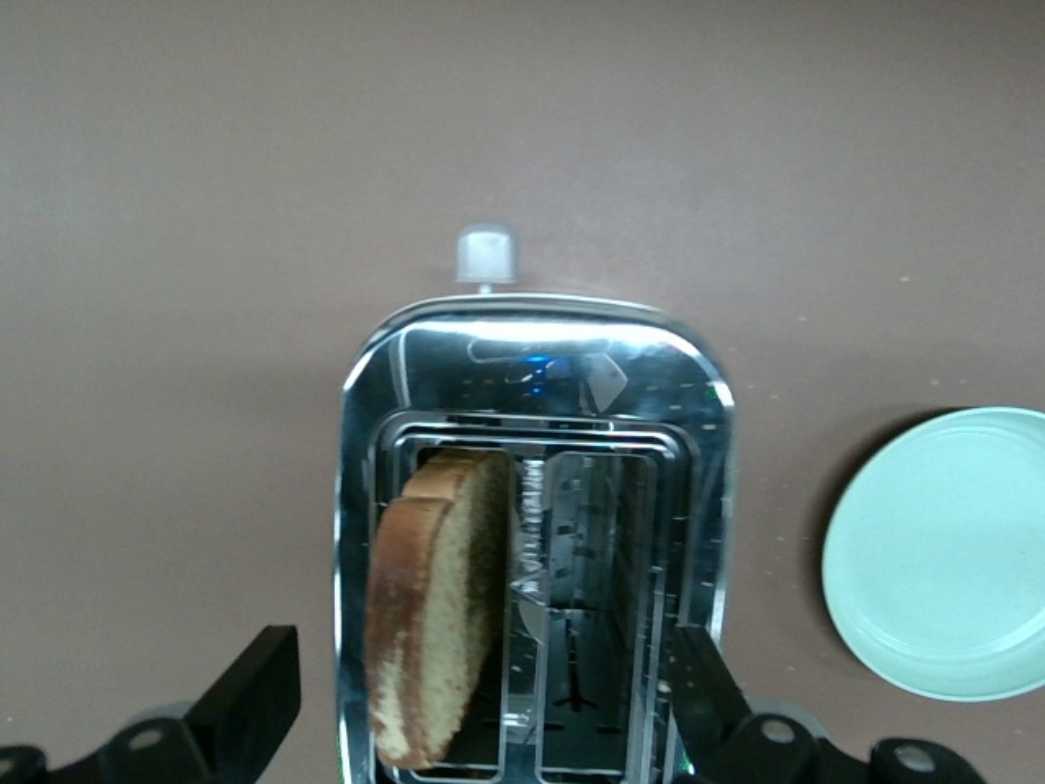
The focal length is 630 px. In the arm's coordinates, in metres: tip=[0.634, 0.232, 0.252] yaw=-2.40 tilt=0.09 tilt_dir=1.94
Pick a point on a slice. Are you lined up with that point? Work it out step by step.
Slice: pixel (438, 606)
Spot straight below the gripper: (506, 532)
Gap right in the picture ≈ -0.021 m
Gap up in the picture ≈ -0.014 m
Picture right, in the arm's axes = (cos(yaw), sin(yaw)) = (cos(-2.40), sin(-2.40)) = (-0.737, -0.675)
Picture up, in the arm's axes = (-sin(yaw), cos(yaw)) = (0.675, -0.737)
Move = gap right × picture right + gap up × picture up = -0.021 × (-0.737, -0.675) + (-0.014) × (0.675, -0.737) = (0.006, 0.024) m
Target = tip + move = (0.634, 0.232) + (0.006, 0.024) = (0.640, 0.256) m
Distance to move = √(0.006² + 0.024²) = 0.025 m
Lined up (within 0.02 m)? 0.025 ≥ 0.02, so no
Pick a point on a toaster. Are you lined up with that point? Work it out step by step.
Toaster: pixel (538, 541)
Spot straight below the gripper: (506, 532)
Gap right in the picture ≈ 0.012 m
Gap up in the picture ≈ -0.004 m
Picture right, in the arm's axes = (cos(yaw), sin(yaw)) = (cos(-2.40), sin(-2.40)) = (-0.737, -0.675)
Picture up, in the arm's axes = (-sin(yaw), cos(yaw)) = (0.675, -0.737)
Move = gap right × picture right + gap up × picture up = 0.012 × (-0.737, -0.675) + (-0.004) × (0.675, -0.737) = (-0.012, -0.005) m
Target = tip + move = (0.634, 0.232) + (-0.012, -0.005) = (0.622, 0.227) m
Distance to move = √((-0.012)² + (-0.005)²) = 0.013 m
Lined up (within 0.02 m)? 0.013 < 0.02, so yes
